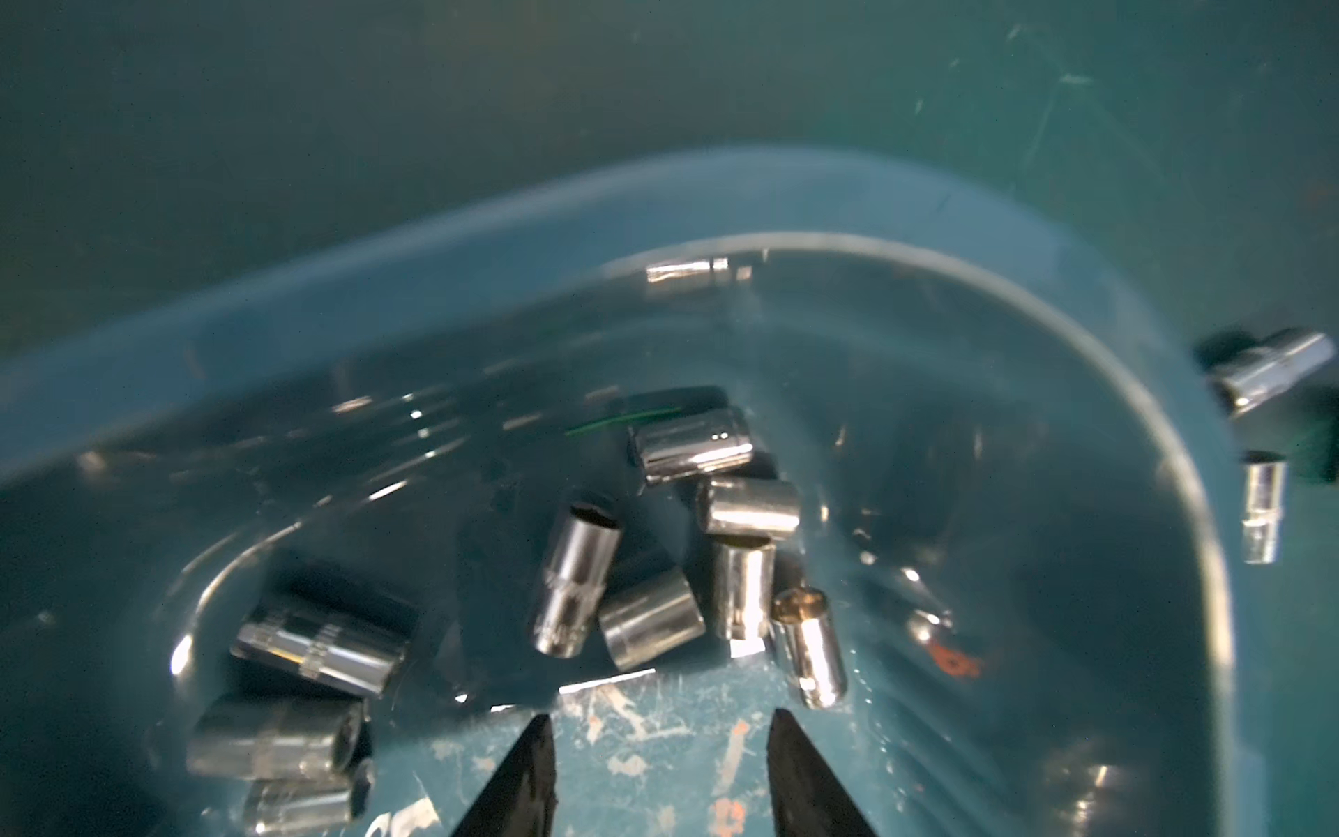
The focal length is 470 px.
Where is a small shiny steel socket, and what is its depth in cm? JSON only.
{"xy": [648, 617], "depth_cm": 9.4}
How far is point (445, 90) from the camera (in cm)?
7.8
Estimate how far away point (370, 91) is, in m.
0.077
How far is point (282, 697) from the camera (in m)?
0.093
